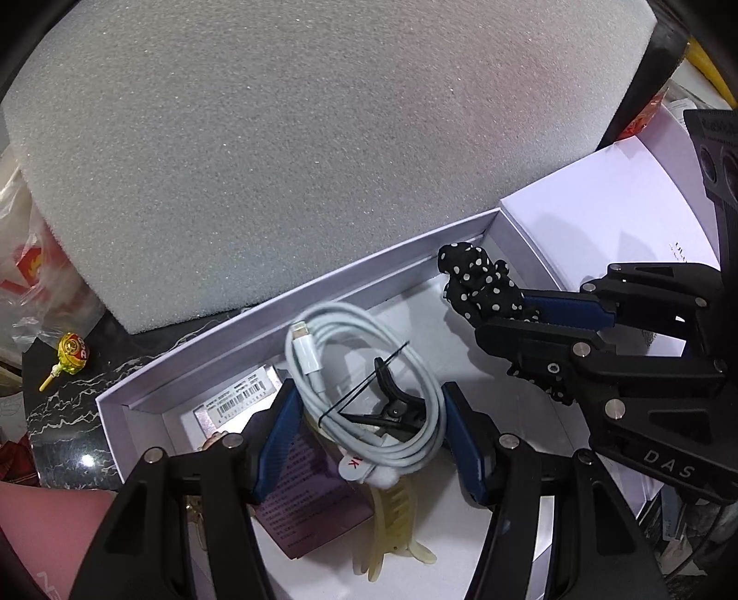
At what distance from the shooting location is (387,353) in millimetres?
153

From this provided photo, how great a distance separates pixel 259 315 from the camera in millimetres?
102

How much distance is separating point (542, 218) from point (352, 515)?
17.9 cm

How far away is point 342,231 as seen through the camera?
137mm

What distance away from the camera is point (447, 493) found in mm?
128

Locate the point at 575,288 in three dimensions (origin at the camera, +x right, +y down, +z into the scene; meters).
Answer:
(0.107, -0.012, 0.117)

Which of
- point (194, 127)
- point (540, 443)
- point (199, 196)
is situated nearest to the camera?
point (194, 127)

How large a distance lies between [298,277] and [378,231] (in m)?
0.050

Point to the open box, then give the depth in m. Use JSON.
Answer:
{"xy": [295, 296], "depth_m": 0.106}

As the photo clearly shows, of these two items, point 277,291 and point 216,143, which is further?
point 277,291

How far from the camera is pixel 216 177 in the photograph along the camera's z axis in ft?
0.290

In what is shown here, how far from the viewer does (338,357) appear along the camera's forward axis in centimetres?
14.9

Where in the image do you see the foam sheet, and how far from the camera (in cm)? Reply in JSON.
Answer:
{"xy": [300, 139], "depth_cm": 8.8}

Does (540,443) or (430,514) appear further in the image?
(540,443)

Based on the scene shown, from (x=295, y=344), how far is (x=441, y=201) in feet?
0.340

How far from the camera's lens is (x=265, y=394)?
0.400 ft

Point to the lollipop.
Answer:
(73, 354)

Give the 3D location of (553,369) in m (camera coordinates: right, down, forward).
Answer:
(0.068, 0.021, 0.086)

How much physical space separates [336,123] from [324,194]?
3.3 centimetres

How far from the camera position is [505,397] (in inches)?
6.00
